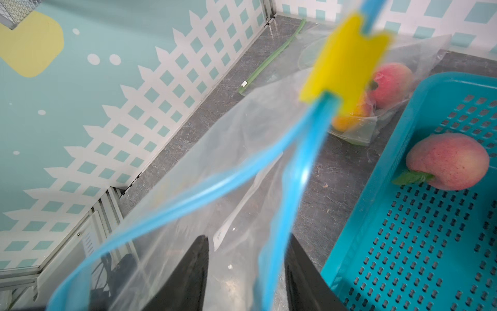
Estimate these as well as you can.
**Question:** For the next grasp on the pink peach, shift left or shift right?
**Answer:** right

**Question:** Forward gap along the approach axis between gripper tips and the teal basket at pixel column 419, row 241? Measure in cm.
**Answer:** 10.5

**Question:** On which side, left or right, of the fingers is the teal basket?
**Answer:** right

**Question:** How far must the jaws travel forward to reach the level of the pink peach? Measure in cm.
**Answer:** 12.8

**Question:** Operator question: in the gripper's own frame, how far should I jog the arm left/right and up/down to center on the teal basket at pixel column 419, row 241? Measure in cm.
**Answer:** right 24.5 / down 12.9

